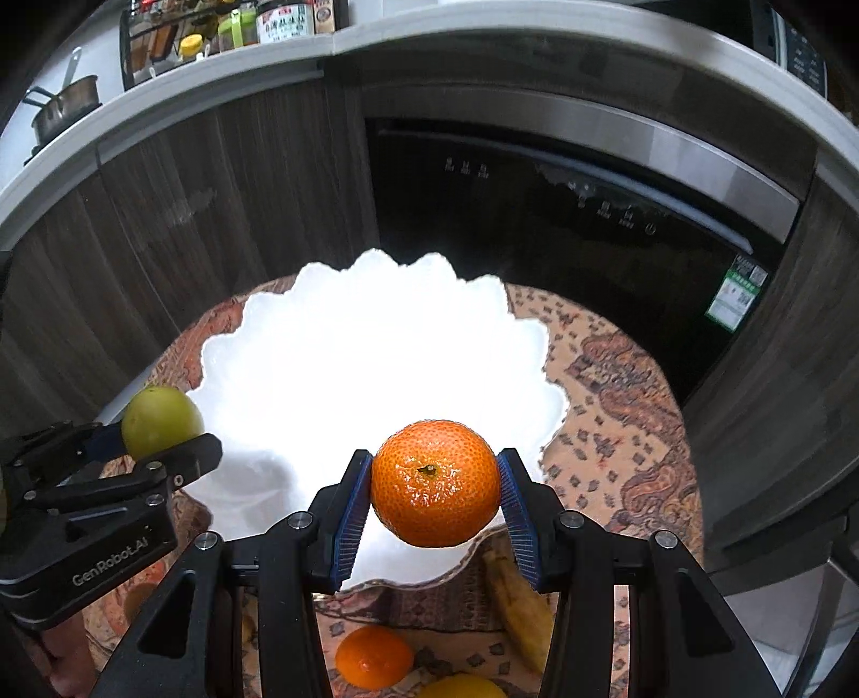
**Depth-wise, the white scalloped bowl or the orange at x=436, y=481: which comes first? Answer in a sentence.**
Of the white scalloped bowl and the orange at x=436, y=481, nearest the camera position is the orange.

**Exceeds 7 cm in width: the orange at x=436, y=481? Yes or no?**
no

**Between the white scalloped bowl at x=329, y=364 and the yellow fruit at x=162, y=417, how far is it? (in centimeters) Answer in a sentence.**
Measured in 3D, the distance from the yellow fruit at x=162, y=417 to the white scalloped bowl at x=329, y=364 is 18.4 cm.

